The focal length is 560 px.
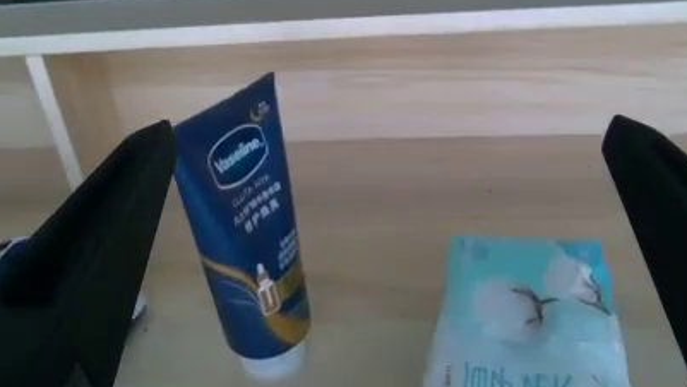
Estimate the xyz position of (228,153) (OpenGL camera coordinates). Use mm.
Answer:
(-57, 20, -281)

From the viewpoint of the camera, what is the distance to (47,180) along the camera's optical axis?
0.62 m

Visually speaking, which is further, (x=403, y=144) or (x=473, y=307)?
(x=403, y=144)

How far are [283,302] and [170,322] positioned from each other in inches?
5.35

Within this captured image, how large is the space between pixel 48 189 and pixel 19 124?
0.413 feet

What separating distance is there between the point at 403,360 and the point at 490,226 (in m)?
0.16

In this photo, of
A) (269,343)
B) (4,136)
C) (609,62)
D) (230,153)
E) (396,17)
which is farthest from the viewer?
(4,136)

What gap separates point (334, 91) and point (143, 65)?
0.21 m

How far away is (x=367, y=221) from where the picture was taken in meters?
0.52

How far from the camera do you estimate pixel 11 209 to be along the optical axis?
0.58 metres

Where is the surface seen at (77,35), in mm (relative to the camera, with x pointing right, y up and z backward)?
(-237, 142, -495)

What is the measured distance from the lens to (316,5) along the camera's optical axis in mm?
500

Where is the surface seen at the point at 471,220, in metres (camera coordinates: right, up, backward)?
(0.116, -0.024, -0.506)

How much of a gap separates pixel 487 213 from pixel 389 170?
11.8cm

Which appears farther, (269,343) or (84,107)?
(84,107)

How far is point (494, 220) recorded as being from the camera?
1.651 feet

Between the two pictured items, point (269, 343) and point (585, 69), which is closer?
point (269, 343)

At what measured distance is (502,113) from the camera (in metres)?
0.60

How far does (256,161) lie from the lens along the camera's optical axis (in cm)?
29.6

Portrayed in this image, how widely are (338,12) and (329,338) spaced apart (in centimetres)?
26.3

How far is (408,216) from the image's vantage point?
1.694 ft

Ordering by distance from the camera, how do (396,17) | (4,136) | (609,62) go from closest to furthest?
(396,17)
(609,62)
(4,136)

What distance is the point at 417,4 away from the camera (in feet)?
1.55
